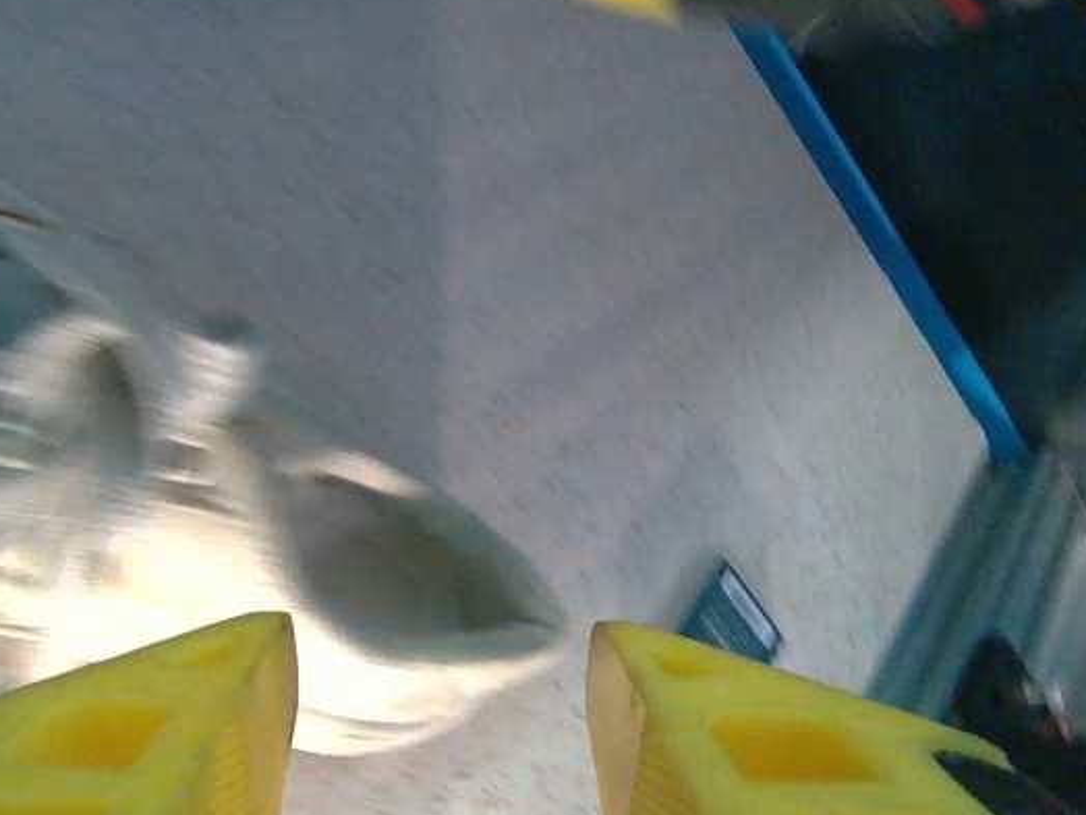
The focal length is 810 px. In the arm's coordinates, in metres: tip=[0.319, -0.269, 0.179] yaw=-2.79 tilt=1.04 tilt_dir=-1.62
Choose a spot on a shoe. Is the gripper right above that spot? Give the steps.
Shoe: pixel (183, 513)
Going straight down, the gripper lands at: (110, 710)
Offset right in the image ≈ -0.008 m (measured parallel to the ground, though from here the point appears right of the landing spot)
Offset up in the image ≈ 0.036 m
Image right, in the arm's axes = (cos(yaw), sin(yaw)) = (cos(-2.79), sin(-2.79)) = (-0.939, -0.344)
Image up, in the arm's axes = (-sin(yaw), cos(yaw)) = (0.344, -0.939)
Move = offset right × image right + offset up × image up = -0.008 × (-0.939, -0.344) + 0.036 × (0.344, -0.939) = (0.020, -0.031) m
New position = tip + move = (0.319, -0.269) + (0.020, -0.031) = (0.339, -0.300) m
Distance to move = √(0.020² + (-0.031)²) = 0.037 m
Lined up (within 0.02 m)? 0.037 ≥ 0.02, so no
